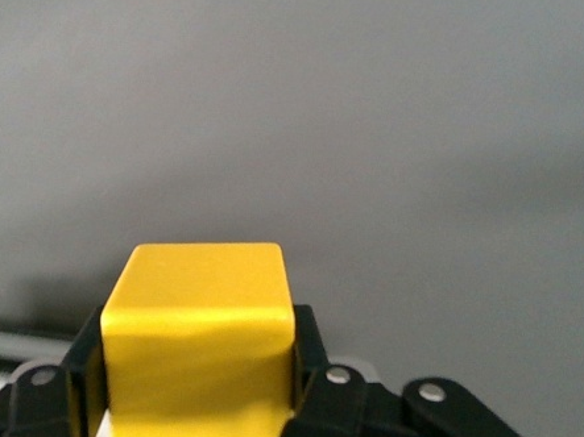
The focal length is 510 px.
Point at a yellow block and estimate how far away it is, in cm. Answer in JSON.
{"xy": [198, 324], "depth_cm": 13.2}
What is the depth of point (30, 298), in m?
0.542
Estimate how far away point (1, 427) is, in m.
0.100
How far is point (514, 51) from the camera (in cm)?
40.1
